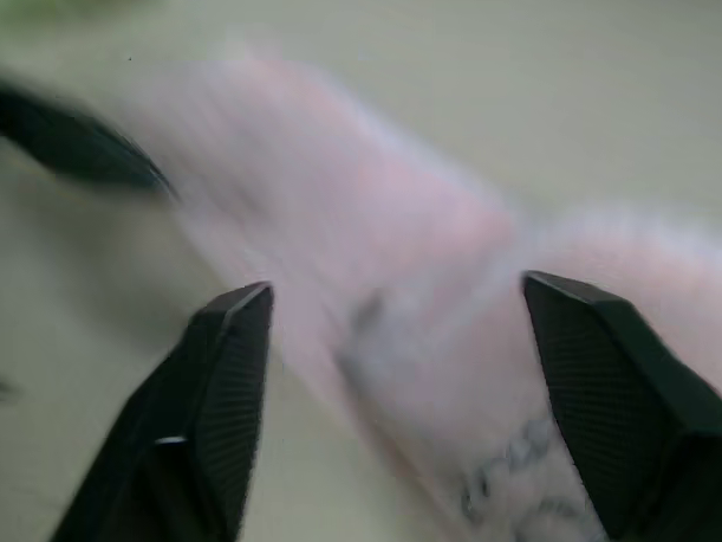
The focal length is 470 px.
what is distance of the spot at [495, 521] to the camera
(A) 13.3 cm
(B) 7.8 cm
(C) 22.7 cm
(A)
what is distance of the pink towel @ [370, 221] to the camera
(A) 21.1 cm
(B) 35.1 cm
(A)
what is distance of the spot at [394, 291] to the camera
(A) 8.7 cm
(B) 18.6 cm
(B)
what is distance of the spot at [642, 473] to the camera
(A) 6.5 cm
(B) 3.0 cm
(A)
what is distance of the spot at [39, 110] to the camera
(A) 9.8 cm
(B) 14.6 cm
(B)
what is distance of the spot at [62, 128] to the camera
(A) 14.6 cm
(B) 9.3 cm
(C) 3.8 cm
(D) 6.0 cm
(A)
